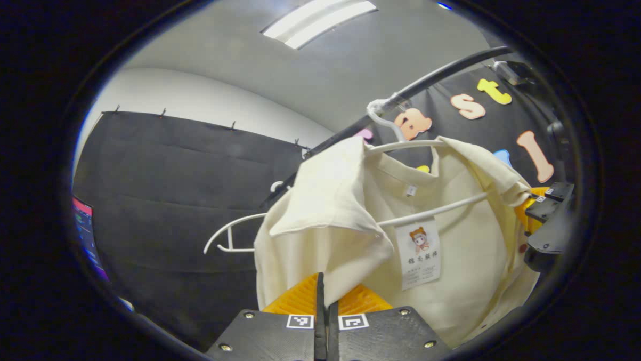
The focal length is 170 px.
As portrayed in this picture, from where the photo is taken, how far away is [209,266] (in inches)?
23.47

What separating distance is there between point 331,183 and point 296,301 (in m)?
0.106

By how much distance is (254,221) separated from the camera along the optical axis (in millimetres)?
905

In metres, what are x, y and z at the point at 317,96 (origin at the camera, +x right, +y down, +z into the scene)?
(-0.056, -1.446, 2.309)

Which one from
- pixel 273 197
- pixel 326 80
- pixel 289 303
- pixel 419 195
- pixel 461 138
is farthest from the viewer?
pixel 326 80

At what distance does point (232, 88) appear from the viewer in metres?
1.796

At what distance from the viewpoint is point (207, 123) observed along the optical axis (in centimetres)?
106.6

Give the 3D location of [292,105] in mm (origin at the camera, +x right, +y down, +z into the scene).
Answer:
(-452, -1356, 2444)

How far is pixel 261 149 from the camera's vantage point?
50.12 inches

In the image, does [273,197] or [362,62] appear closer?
[273,197]

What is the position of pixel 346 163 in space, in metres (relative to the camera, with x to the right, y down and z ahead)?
(0.024, -0.018, 0.155)

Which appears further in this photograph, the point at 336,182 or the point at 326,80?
the point at 326,80

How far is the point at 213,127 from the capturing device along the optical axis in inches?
42.84

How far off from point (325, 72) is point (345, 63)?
12.18 inches

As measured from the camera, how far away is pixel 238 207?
89.8 cm

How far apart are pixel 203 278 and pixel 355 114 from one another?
302.7 cm

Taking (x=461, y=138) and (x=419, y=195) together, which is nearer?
(x=419, y=195)

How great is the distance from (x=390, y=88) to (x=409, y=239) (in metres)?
2.734

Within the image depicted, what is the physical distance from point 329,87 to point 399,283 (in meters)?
2.610

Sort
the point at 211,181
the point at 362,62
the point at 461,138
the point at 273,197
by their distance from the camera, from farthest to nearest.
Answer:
the point at 362,62, the point at 211,181, the point at 461,138, the point at 273,197

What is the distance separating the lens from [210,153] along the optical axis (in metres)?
0.963

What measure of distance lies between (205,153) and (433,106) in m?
1.499

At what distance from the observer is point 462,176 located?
165mm
